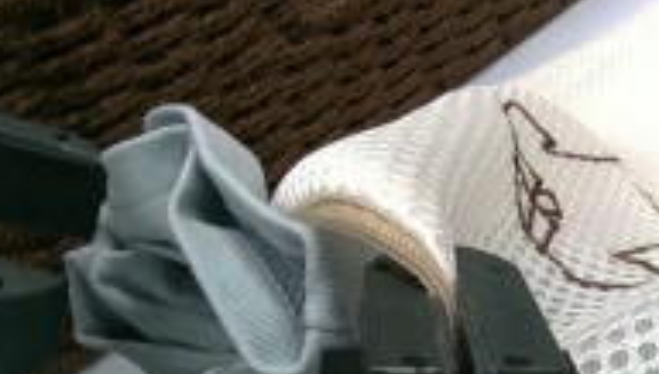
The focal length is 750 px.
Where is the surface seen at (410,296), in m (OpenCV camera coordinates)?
(0.010, 0.014, 0.094)

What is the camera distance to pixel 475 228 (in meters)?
0.165

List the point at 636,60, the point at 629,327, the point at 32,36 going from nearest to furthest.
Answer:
the point at 629,327 < the point at 32,36 < the point at 636,60

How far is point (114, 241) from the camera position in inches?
6.91

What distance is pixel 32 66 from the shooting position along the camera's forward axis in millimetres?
220

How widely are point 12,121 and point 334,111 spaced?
0.490ft

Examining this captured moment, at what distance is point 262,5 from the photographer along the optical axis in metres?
0.265

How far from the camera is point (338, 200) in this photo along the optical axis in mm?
118

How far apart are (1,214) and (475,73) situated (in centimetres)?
24.4

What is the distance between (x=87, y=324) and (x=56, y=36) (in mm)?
88

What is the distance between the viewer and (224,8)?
0.840 feet

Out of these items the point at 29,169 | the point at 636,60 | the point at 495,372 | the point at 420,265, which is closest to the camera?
the point at 495,372

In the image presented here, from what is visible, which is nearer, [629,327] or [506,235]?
[629,327]

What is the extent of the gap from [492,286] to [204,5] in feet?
0.590

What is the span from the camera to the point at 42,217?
178 mm

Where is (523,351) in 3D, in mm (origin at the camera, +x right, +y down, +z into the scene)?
(21, 18, 79)

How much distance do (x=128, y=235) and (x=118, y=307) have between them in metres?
0.018

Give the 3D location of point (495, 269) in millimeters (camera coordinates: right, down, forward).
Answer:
(25, 12, 108)

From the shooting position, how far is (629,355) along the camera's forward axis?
11.7 cm

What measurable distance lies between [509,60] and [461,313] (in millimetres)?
299

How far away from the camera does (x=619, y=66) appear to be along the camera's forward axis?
33.2cm

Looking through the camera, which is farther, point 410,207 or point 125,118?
point 125,118

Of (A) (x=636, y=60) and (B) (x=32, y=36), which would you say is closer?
(B) (x=32, y=36)
